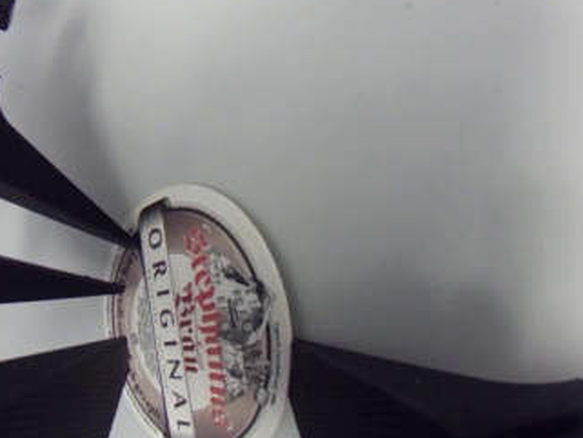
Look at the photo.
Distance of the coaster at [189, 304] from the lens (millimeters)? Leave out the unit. 128
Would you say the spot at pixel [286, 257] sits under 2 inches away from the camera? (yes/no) No.
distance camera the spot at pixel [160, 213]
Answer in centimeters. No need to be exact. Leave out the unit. 14
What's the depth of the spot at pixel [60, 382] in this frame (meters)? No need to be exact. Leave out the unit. 0.07
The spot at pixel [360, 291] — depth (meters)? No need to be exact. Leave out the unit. 0.10
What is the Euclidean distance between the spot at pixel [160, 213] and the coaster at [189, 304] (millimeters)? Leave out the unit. 34
